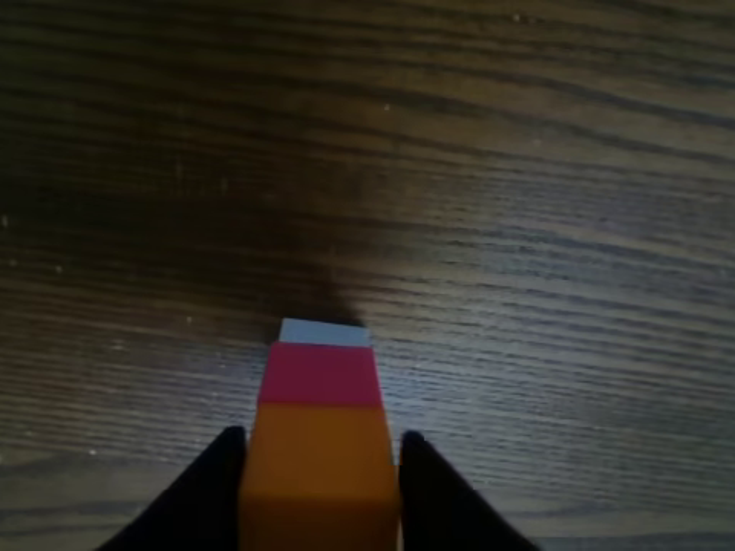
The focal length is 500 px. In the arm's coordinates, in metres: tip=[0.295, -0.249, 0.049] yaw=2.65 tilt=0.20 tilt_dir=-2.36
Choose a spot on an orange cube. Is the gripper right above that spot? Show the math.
Orange cube: pixel (319, 469)
Going straight down, the gripper lands at: (316, 460)
Error right in the image ≈ 0.001 m
Error up in the image ≈ 0.004 m
Image right, in the arm's axes = (cos(yaw), sin(yaw)) = (cos(2.65), sin(2.65)) = (-0.882, 0.472)
Image up, in the arm's axes = (-sin(yaw), cos(yaw)) = (-0.472, -0.882)
Move = error right × image right + error up × image up = 0.001 × (-0.882, 0.472) + 0.004 × (-0.472, -0.882) = (-0.003, -0.003) m
Goal = tip + move = (0.295, -0.249) + (-0.003, -0.003) = (0.292, -0.252) m
Length of the move = √((-0.003)² + (-0.003)²) = 0.004 m
Lined up (within 0.02 m)? 0.004 < 0.02, so yes
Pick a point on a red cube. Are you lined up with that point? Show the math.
Red cube: pixel (319, 375)
Going straight down, the gripper lands at: (316, 460)
Error right in the image ≈ 0.001 m
Error up in the image ≈ 0.006 m
Image right, in the arm's axes = (cos(yaw), sin(yaw)) = (cos(2.65), sin(2.65)) = (-0.882, 0.472)
Image up, in the arm's axes = (-sin(yaw), cos(yaw)) = (-0.472, -0.882)
Move = error right × image right + error up × image up = 0.001 × (-0.882, 0.472) + 0.006 × (-0.472, -0.882) = (-0.004, -0.005) m
Goal = tip + move = (0.295, -0.249) + (-0.004, -0.005) = (0.291, -0.254) m
Length of the move = √((-0.004)² + (-0.005)²) = 0.006 m
Lined up (within 0.02 m)? 0.006 < 0.02, so yes
